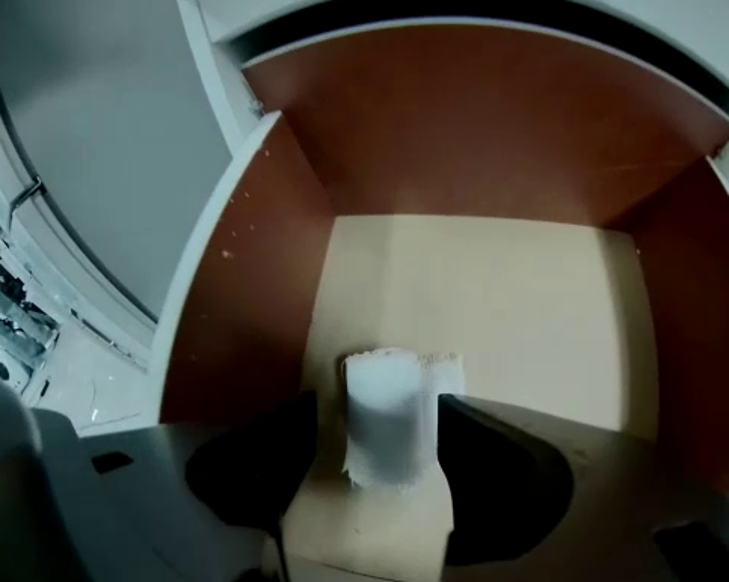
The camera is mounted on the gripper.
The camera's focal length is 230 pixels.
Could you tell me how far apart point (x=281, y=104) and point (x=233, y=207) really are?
64 mm
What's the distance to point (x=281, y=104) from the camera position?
92 mm
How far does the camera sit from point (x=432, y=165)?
119 mm
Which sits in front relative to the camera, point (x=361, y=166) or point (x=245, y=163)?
point (x=245, y=163)
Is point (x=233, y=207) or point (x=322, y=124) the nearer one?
point (x=233, y=207)
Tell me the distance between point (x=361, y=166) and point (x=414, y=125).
41 mm
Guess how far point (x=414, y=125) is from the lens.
98 mm
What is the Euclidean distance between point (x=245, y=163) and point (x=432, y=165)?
100 mm
